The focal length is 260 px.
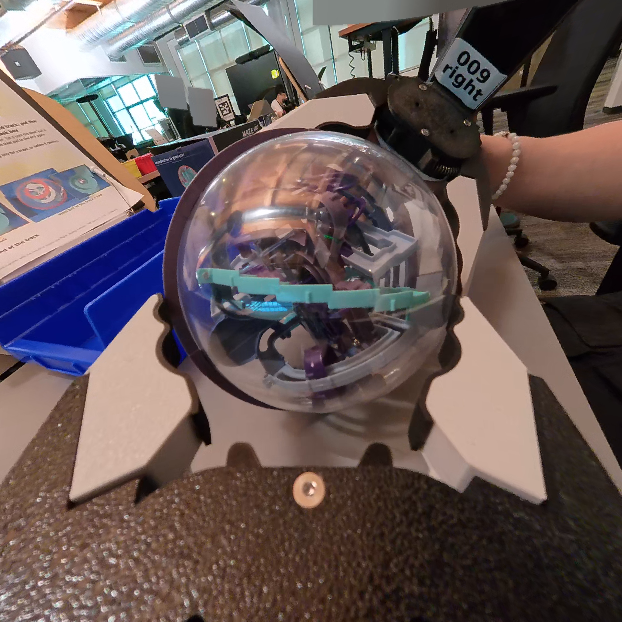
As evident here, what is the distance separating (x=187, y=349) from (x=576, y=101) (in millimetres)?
1227

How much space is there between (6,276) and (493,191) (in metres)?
0.541

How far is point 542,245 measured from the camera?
1.412 meters

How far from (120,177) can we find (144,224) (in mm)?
100

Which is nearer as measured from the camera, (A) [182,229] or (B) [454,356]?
(B) [454,356]

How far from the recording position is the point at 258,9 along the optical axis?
110.3cm

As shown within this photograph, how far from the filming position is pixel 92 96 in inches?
177.59

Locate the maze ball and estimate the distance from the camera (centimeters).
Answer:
[313,269], 11.3 centimeters

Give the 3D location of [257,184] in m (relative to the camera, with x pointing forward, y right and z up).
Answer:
(0.117, -0.024, 0.057)

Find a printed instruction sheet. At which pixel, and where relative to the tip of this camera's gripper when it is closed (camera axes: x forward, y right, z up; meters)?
(43, 188), offset (0.206, -0.367, 0.154)

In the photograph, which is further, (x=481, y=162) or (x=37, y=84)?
(x=37, y=84)

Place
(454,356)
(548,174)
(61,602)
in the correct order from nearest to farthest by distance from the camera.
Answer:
(61,602) → (454,356) → (548,174)

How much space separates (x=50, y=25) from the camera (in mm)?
4587

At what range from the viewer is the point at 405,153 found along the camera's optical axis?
18.7 centimetres

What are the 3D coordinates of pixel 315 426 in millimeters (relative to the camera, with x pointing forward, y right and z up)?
(182, 3, -81)

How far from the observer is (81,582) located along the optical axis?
0.040 m

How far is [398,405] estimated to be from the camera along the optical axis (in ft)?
0.586

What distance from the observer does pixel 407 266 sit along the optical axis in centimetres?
11.6

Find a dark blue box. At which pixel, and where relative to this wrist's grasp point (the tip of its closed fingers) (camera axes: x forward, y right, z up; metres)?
(181, 168), offset (0.368, -0.258, 0.270)

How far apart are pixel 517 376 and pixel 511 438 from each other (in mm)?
25

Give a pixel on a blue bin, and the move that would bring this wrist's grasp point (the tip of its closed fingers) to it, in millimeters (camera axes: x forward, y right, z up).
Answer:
[67, 286], offset (181, -311, 17)
